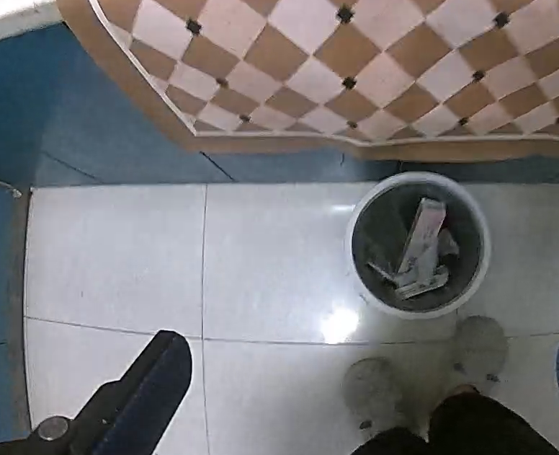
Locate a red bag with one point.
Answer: no red bag visible
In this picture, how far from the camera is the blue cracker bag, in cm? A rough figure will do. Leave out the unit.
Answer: blue cracker bag not visible
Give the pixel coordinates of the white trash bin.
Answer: (417, 246)
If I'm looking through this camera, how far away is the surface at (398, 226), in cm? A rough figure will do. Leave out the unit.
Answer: 83
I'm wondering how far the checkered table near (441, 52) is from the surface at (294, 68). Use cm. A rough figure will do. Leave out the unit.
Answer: 13
